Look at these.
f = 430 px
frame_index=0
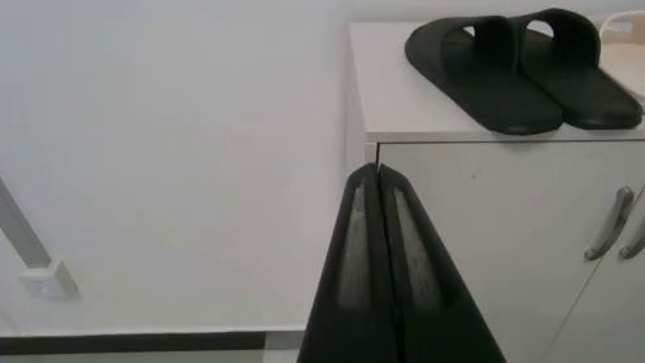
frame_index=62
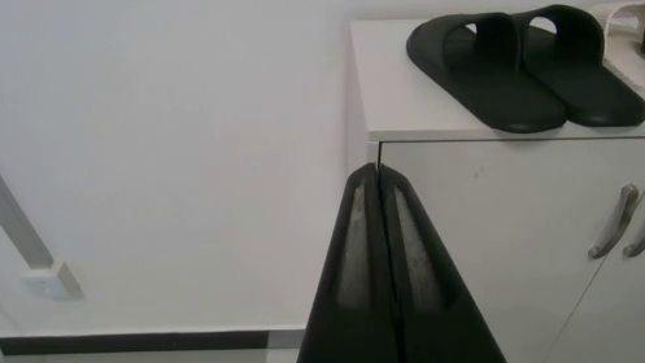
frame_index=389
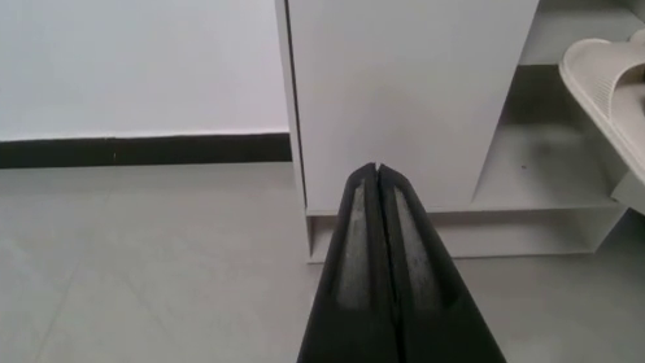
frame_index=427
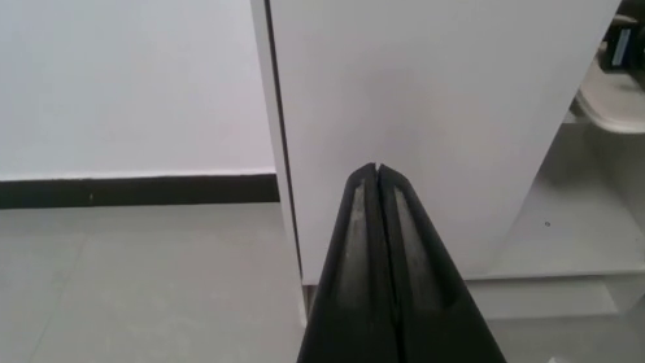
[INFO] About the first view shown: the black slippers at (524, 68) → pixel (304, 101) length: 0.267 m.
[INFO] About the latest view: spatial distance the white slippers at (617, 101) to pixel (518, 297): 0.299 m.
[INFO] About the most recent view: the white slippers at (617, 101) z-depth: 0.336 m.
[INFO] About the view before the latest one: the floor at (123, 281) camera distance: 0.592 m.
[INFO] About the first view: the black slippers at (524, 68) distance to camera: 0.326 m.
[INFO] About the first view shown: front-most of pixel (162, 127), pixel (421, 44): Pixel (421, 44).
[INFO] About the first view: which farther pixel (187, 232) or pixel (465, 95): Pixel (187, 232).
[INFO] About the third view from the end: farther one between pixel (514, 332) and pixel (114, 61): Pixel (114, 61).
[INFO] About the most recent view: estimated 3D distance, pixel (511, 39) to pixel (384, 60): 0.077 m.
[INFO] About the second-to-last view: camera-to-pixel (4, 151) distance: 0.696 m.
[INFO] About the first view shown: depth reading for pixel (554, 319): 0.413 m.
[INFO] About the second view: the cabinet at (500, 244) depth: 0.339 m.
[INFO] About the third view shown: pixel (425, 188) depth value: 0.489 m.
